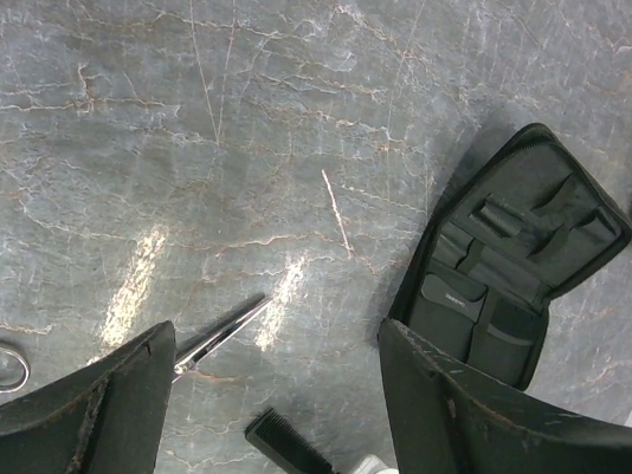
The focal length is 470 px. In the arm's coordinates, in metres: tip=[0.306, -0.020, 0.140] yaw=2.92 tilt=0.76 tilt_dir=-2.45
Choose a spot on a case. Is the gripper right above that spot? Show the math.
Case: pixel (530, 227)
Going straight down, the gripper lands at: (159, 244)
Error right in the picture ≈ 0.313 m
Error up in the picture ≈ -0.021 m (measured in the arm's xy plane; from this camera angle, the point appears above the landing spot)
Picture right, in the arm's axes = (cos(yaw), sin(yaw)) = (cos(2.92), sin(2.92)) = (-0.976, 0.220)
Picture up, in the arm's axes = (-sin(yaw), cos(yaw)) = (-0.220, -0.976)
Move = error right × picture right + error up × picture up = 0.313 × (-0.976, 0.220) + (-0.021) × (-0.220, -0.976) = (-0.301, 0.089) m
New position = tip + move = (0.306, -0.020) + (-0.301, 0.089) = (0.005, 0.069) m
Distance to move = √((-0.301)² + 0.089²) = 0.314 m
Lined up (within 0.02 m)? 0.314 ≥ 0.02, so no
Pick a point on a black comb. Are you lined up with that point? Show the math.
Black comb: pixel (270, 434)
Going straight down, the gripper lands at: (159, 244)
Error right in the picture ≈ 0.071 m
Error up in the picture ≈ -0.155 m
Picture right, in the arm's axes = (cos(yaw), sin(yaw)) = (cos(2.92), sin(2.92)) = (-0.976, 0.220)
Picture up, in the arm's axes = (-sin(yaw), cos(yaw)) = (-0.220, -0.976)
Move = error right × picture right + error up × picture up = 0.071 × (-0.976, 0.220) + (-0.155) × (-0.220, -0.976) = (-0.035, 0.167) m
New position = tip + move = (0.306, -0.020) + (-0.035, 0.167) = (0.271, 0.147) m
Distance to move = √((-0.035)² + 0.167²) = 0.171 m
Lined up (within 0.02 m)? 0.171 ≥ 0.02, so no
